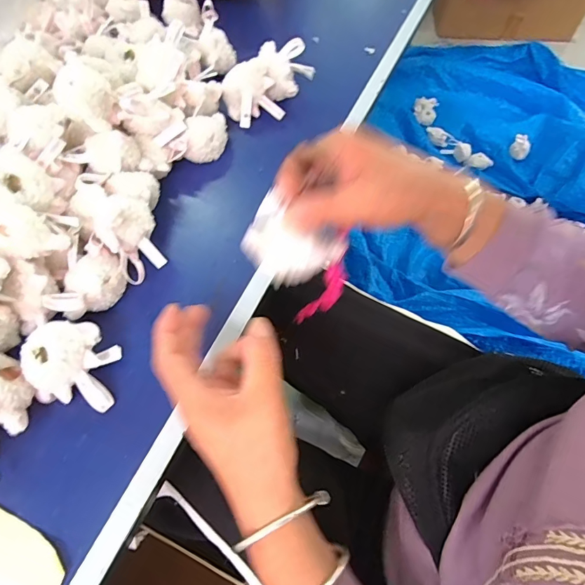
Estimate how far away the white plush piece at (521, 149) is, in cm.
111.1
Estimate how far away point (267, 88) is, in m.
0.460
